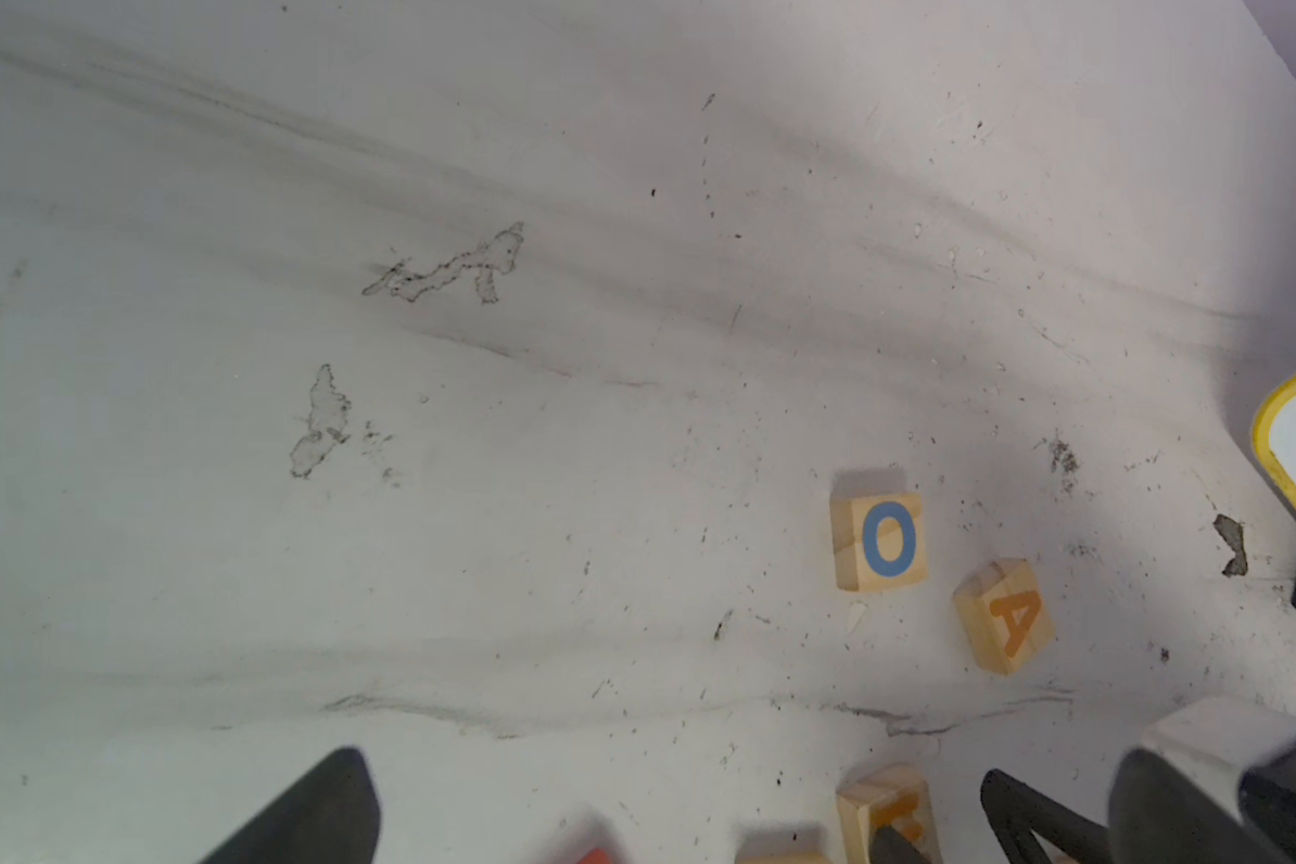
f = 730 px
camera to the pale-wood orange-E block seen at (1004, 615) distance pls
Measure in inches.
About 11 in.

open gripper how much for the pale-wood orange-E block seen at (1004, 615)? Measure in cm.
Probably around 3 cm.

